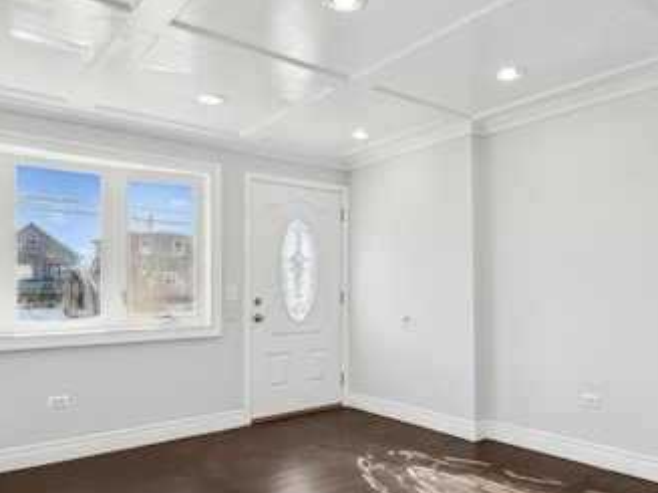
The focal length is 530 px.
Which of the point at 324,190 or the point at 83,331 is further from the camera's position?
the point at 324,190

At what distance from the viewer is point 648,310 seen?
126 inches

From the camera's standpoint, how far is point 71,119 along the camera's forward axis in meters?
4.70

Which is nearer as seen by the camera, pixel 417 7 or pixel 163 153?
pixel 417 7

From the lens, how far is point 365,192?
5.72 meters

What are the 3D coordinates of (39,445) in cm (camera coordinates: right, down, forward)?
(-208, 150, 439)

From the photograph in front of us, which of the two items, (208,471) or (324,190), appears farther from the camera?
(324,190)

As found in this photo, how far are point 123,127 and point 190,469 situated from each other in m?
2.79

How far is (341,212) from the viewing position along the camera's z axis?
19.4ft

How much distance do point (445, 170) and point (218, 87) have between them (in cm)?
197

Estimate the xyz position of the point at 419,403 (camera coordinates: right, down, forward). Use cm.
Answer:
(87, 148, 485)

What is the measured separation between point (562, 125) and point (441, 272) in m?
1.62

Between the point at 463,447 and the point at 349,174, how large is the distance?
10.4ft

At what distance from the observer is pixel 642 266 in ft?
10.7

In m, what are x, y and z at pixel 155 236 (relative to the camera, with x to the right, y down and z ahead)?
(-1.45, -0.07, 5.12)

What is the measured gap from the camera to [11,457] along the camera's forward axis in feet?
14.0

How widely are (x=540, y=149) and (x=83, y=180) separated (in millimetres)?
3716

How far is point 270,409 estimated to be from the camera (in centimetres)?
538

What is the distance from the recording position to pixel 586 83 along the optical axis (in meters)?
3.44

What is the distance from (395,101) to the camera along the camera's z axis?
13.0 feet

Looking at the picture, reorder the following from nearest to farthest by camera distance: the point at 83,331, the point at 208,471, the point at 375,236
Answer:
the point at 208,471, the point at 83,331, the point at 375,236

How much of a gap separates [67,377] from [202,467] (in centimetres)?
132

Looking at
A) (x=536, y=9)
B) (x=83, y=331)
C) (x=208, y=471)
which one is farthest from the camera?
(x=83, y=331)
